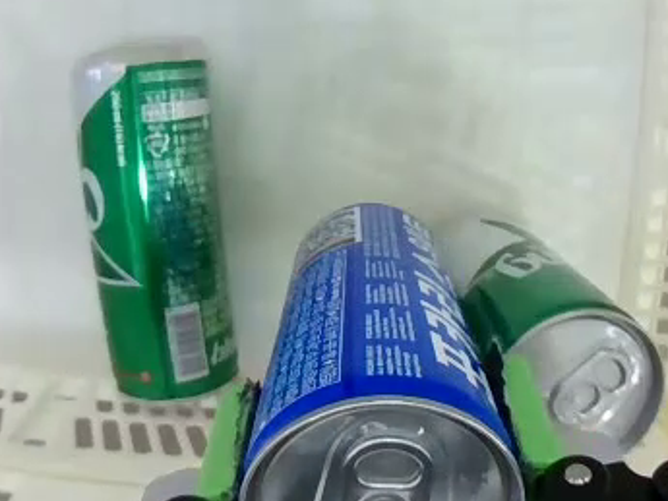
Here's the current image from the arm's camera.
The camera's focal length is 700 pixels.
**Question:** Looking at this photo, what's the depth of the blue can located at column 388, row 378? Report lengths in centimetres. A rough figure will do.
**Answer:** 10 cm

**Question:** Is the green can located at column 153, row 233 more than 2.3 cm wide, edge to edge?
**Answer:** yes

